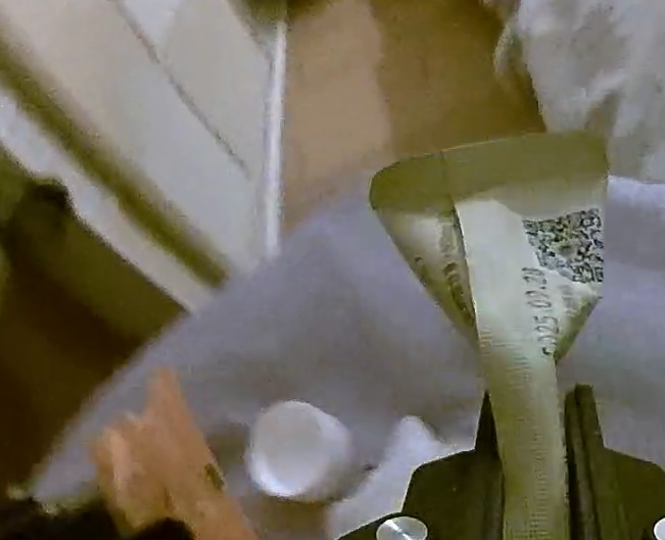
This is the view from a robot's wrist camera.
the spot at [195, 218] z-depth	1000 mm.
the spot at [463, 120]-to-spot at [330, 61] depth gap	381 mm.
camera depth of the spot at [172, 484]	203 mm.
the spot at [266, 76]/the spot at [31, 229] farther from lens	The spot at [266, 76].
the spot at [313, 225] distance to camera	297 mm.
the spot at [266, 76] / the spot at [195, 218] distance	663 mm.
